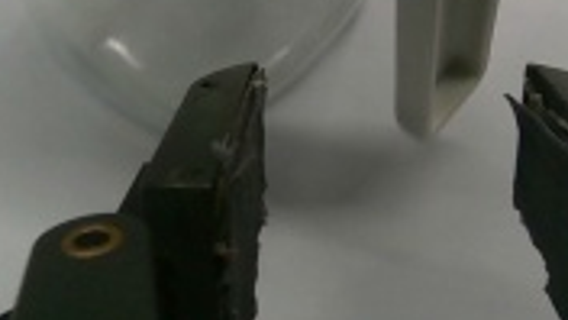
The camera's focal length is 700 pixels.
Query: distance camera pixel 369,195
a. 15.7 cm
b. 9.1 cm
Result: a
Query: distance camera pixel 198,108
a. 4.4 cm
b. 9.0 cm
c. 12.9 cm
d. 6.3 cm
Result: b
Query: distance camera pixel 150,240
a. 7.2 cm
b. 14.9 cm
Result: a
